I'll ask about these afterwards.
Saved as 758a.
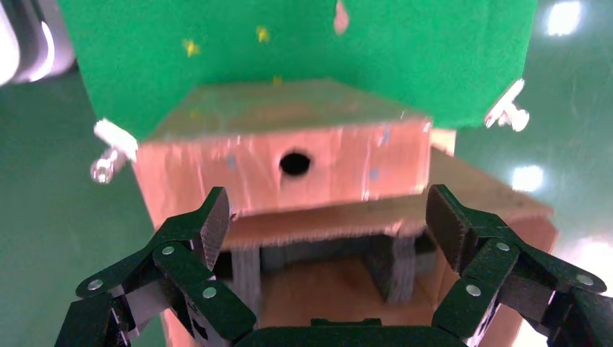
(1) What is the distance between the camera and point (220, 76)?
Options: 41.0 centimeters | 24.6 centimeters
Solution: 41.0 centimeters
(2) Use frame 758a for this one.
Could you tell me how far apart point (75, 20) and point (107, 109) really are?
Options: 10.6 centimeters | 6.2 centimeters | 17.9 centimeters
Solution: 10.6 centimeters
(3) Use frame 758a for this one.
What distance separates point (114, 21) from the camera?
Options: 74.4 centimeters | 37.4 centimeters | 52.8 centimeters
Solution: 37.4 centimeters
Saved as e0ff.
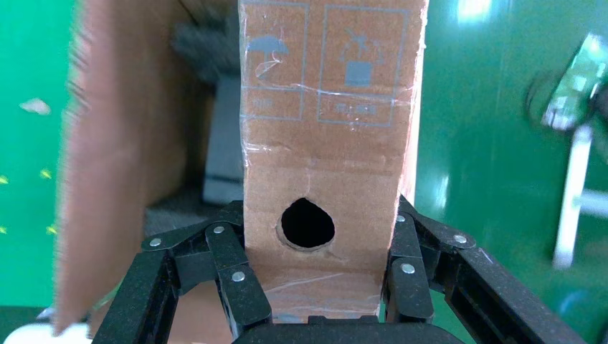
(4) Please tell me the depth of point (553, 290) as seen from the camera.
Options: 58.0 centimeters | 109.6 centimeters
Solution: 58.0 centimeters
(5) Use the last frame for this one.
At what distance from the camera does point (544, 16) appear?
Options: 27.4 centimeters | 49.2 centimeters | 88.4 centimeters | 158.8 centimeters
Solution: 49.2 centimeters
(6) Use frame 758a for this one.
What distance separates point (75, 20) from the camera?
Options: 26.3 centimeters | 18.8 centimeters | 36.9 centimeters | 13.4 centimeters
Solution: 36.9 centimeters
